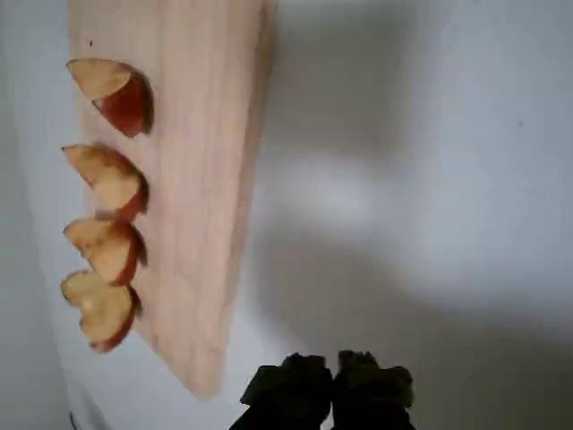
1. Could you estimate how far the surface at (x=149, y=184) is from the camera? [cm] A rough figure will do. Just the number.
18
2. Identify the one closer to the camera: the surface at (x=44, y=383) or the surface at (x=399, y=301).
surface at (x=399, y=301)
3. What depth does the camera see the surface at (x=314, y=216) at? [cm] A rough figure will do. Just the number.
13
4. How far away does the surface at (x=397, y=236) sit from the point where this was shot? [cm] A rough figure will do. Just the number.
11
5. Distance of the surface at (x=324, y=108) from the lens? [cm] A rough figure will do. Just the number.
12
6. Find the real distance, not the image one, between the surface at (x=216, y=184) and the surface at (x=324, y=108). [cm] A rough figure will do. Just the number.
6
